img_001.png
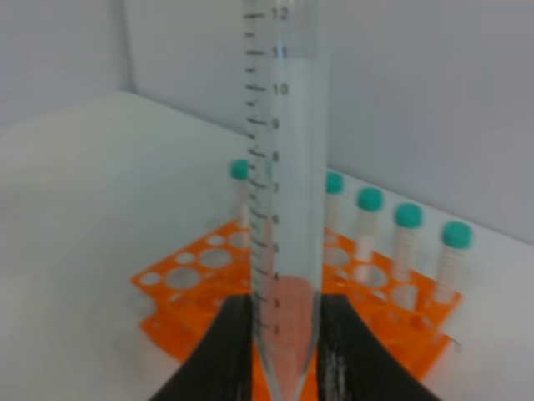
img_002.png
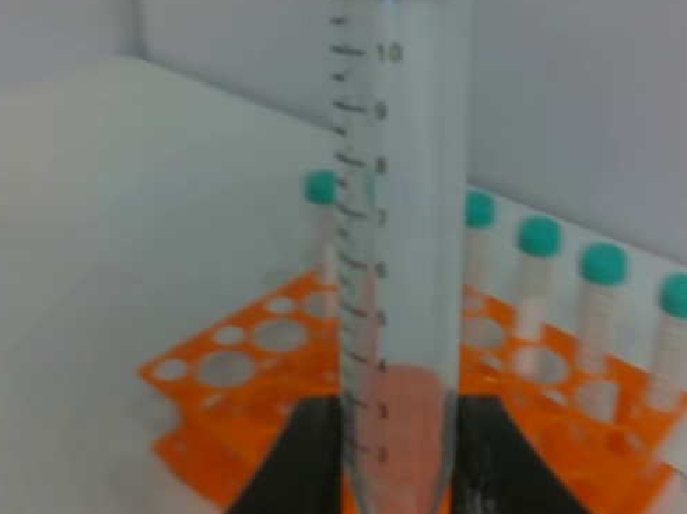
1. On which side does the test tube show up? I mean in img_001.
right
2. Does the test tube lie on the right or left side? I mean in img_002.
right
